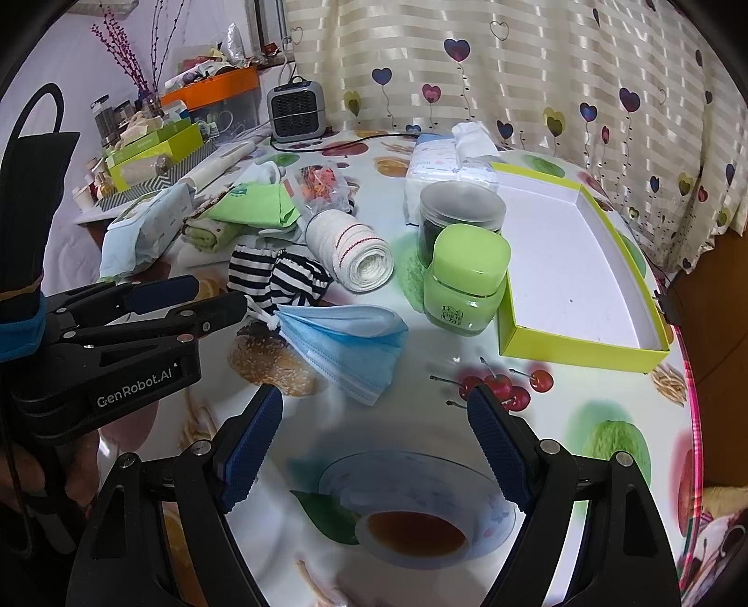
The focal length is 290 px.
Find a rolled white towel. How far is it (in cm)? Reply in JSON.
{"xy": [351, 257], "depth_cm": 18.7}
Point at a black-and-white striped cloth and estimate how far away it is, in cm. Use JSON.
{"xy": [276, 278], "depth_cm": 19.9}
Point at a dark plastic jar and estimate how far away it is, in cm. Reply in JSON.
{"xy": [461, 210], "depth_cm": 19.3}
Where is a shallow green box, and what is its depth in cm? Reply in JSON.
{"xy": [580, 346], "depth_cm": 15.2}
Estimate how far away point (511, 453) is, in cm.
7.1
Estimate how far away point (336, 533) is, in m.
0.12
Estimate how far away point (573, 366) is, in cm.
17.1
